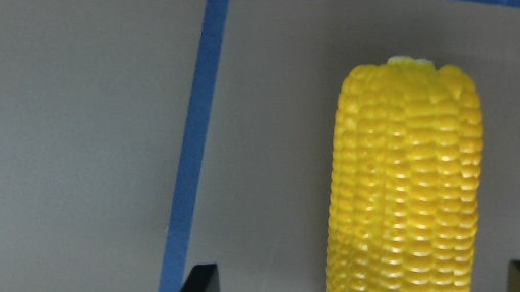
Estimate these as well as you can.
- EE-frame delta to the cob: right by 13 millimetres, up by 28 millimetres, back by 14 millimetres
